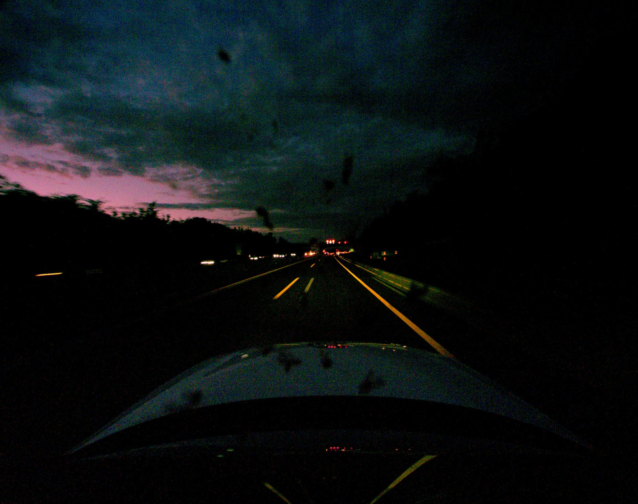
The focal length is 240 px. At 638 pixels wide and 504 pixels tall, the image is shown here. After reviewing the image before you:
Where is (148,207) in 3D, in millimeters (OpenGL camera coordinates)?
(-45544, 10942, -62020)

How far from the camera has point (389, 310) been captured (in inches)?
253

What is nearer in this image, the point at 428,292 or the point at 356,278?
the point at 428,292

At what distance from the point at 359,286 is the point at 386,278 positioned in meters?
1.70

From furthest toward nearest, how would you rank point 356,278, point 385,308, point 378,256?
1. point 378,256
2. point 356,278
3. point 385,308

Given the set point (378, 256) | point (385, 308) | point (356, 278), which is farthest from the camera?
point (378, 256)

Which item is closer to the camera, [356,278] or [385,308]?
[385,308]

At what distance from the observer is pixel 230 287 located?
10.8 meters

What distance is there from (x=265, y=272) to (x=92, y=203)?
155ft

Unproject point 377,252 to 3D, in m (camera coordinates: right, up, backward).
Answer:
(8.29, -0.22, -36.87)

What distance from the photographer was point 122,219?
1977 inches

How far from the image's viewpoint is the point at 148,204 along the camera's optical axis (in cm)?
6274

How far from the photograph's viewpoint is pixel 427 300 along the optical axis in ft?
22.1

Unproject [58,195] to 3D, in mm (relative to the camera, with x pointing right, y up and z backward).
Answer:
(-47787, 9831, -43124)

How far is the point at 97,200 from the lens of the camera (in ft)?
142

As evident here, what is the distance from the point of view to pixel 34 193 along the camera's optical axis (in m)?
40.6

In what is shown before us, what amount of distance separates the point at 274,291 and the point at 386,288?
4429mm

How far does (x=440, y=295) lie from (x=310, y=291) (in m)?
4.77

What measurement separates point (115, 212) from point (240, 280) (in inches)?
2205

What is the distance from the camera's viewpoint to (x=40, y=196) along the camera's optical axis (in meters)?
40.1

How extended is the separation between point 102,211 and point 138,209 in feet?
59.0

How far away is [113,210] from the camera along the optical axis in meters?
51.0
